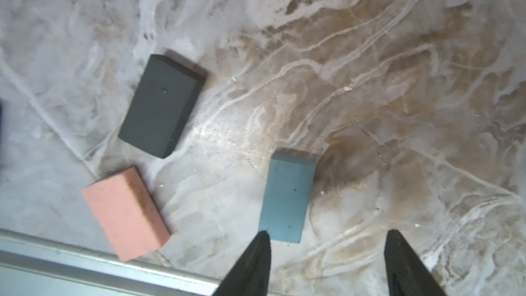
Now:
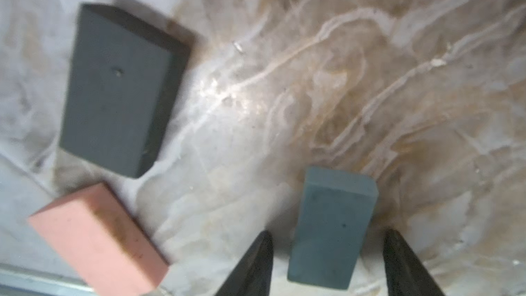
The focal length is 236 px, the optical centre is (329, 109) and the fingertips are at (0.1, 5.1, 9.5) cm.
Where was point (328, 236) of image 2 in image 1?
[285, 198]
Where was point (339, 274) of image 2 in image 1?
[293, 228]
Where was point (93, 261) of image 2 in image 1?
[121, 222]
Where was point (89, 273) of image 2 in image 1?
[114, 234]
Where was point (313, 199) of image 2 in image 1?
[275, 170]
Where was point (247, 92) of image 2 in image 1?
[237, 105]
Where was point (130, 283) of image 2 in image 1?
[143, 242]
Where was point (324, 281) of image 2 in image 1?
[282, 235]
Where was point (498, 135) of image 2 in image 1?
[388, 132]
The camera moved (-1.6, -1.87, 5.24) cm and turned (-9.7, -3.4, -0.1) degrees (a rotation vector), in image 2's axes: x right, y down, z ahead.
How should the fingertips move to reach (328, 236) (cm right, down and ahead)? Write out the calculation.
Match in image 1: (285, 198)
Lens distortion: small
Without the rotation = (285, 198) rotated by (9.7, 3.4, 0.1) degrees = (301, 154)
Parallax in y = 154 − 236 = -82 px
Pixels from centre = 154 − 109 = 45 px
Depth = (focal length × move down − pixels from centre × move ahead) ÷ parallax = (236 × (-1.87) − 45 × 5.24) ÷ (-82) = (-441.32 − 235.8) ÷ (-82) = -677.12 ÷ (-82) = 8.3 cm
Right of the camera ≈ 0.0 cm
Down from the camera ≈ 4.2 cm
Offset = (right, down, depth) − fingertips = (0.0, 4.2, 8.3) − (0.1, 5.1, 9.5) = (-0.1, -0.9, -1.2) cm
Between the fingers? maybe
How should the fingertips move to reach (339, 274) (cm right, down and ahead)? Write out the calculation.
Match in image 1: (293, 228)
Lens distortion: small
Without the rotation = (293, 228) rotated by (9.7, 3.4, 0.1) degrees = (309, 181)
Parallax in y = 181 − 274 = -93 px
Pixels from centre = 181 − 109 = 72 px
Depth = (focal length × move down − pixels from centre × move ahead) ÷ parallax = (236 × (-1.87) − 72 × 5.24) ÷ (-93) = (-441.32 − 377.28) ÷ (-93) = -818.6 ÷ (-93) = 8.8 cm
Right of the camera ≈ 0.4 cm
Down from the camera ≈ 5.7 cm
Offset = (right, down, depth) − fingertips = (0.4, 5.7, 8.8) − (0.1, 5.1, 9.5) = (0.3, 0.6, -0.7) cm
Between the fingers? yes
